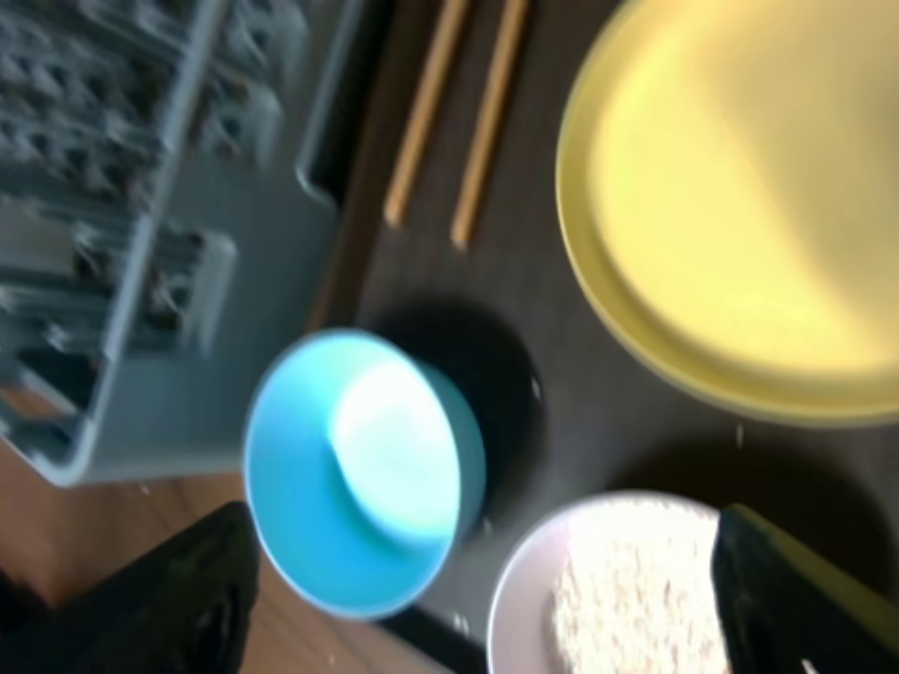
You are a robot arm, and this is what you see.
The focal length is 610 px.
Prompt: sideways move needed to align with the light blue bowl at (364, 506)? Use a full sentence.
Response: The left/right displacement of the light blue bowl relative to the tool tip is 0.059 metres left.

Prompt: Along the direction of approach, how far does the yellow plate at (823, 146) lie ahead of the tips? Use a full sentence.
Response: The forward distance from the fingertips along the tool axis to the yellow plate is 0.158 metres.

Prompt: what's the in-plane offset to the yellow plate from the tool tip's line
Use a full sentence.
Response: Relative to where the gripper currently aims, the yellow plate lies 0.125 metres right and 0.042 metres up.

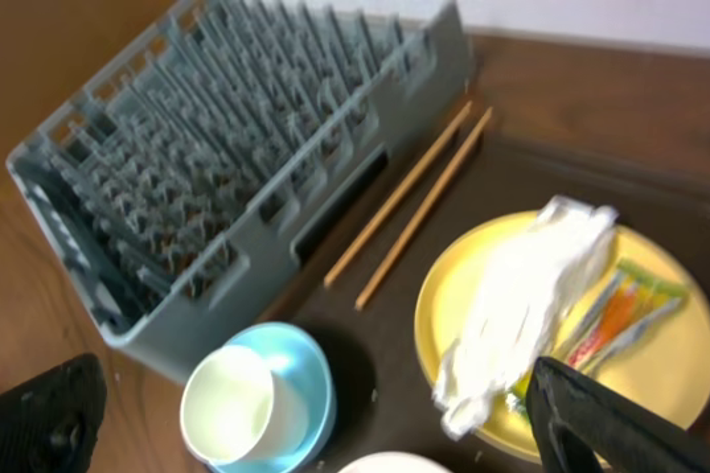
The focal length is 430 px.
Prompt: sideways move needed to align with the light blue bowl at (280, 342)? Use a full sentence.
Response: The left/right displacement of the light blue bowl relative to the tool tip is 0.027 metres left.

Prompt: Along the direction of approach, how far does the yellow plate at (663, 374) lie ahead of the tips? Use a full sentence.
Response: The forward distance from the fingertips along the tool axis to the yellow plate is 0.140 metres.

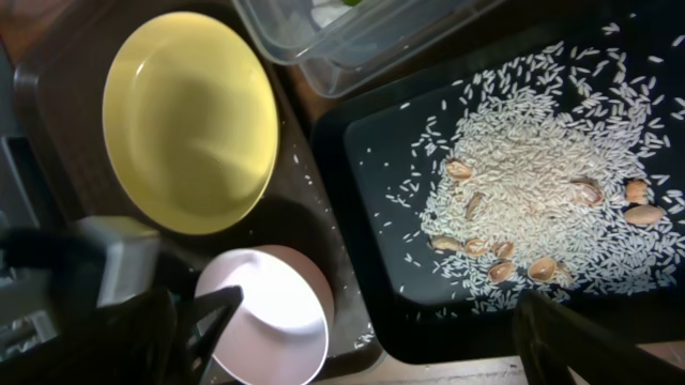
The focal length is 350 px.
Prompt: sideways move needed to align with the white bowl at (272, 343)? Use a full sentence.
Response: The left/right displacement of the white bowl relative to the tool tip is 0.061 metres left.

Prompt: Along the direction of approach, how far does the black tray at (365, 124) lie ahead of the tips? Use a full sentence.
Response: The forward distance from the fingertips along the tool axis to the black tray at (365, 124) is 0.185 metres.

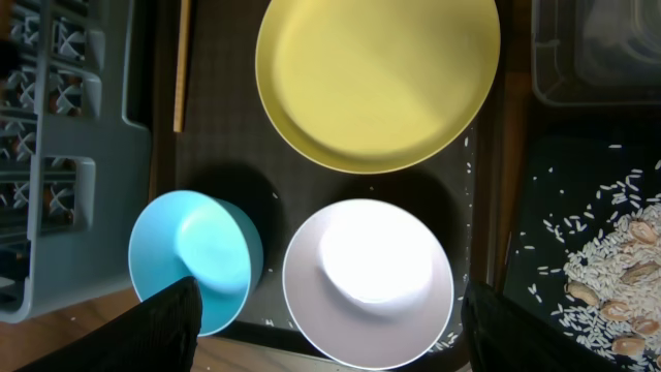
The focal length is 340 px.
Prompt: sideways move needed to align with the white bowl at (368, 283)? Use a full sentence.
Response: The left/right displacement of the white bowl at (368, 283) relative to the tool tip is 0.032 metres right.

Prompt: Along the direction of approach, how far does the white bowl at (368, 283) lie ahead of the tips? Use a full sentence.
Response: The forward distance from the fingertips along the tool axis to the white bowl at (368, 283) is 0.143 metres.

